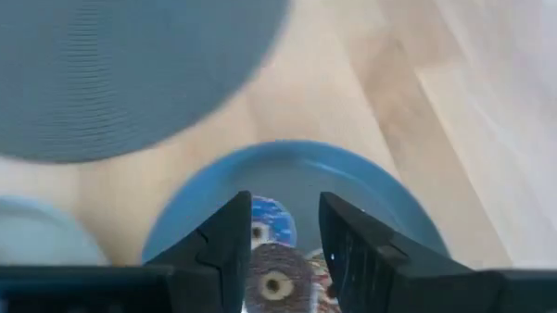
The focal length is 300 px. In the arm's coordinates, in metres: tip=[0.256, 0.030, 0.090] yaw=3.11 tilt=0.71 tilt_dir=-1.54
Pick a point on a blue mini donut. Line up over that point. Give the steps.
Blue mini donut: at (270, 220)
Going straight down, the gripper lands at: (284, 235)
Gap right in the picture ~ -0.009 m
Gap up in the picture ~ 0.010 m
Picture right, in the arm's axes = (cos(yaw), sin(yaw)) = (cos(3.11), sin(3.11)) = (-1.000, 0.032)
Picture up, in the arm's axes = (-sin(yaw), cos(yaw)) = (-0.032, -1.000)
Move = gap right * picture right + gap up * picture up = -0.009 * (-1.000, 0.032) + 0.010 * (-0.032, -1.000) = (0.009, -0.010) m
Target = tip + move = (0.256, 0.030) + (0.009, -0.010) = (0.265, 0.020) m
Length of the move = sqrt(0.009**2 + (-0.010)**2) = 0.013 m
Lined up already (within 0.02 m)? 0.013 < 0.02, so yes
